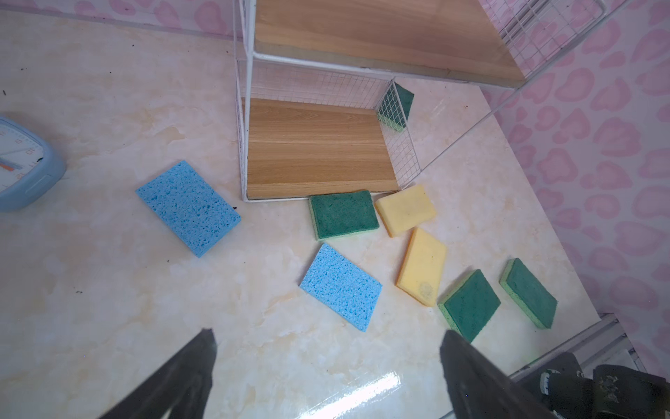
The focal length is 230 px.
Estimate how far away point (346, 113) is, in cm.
49.9
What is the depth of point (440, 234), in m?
0.479
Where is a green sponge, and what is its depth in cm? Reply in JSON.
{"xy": [520, 282], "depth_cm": 47.5}
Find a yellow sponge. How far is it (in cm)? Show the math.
Pixel: (419, 277)
Endpoints: (414, 297), (434, 237)
Size in the image = sqrt((434 - 414)**2 + (297 - 237)**2) = 63 px
Physical size ~ 11.5 cm
Depth = focal length * physical size / size in the image = 230 * 11.5 / 63 = 42.0 cm
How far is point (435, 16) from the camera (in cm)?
25.2
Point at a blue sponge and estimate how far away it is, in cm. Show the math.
Pixel: (180, 197)
Endpoints: (159, 175), (220, 238)
Size in the image = sqrt((220 - 159)**2 + (238 - 175)**2) = 88 px
Physical size ~ 12.2 cm
Depth = focal length * physical size / size in the image = 230 * 12.2 / 88 = 31.9 cm
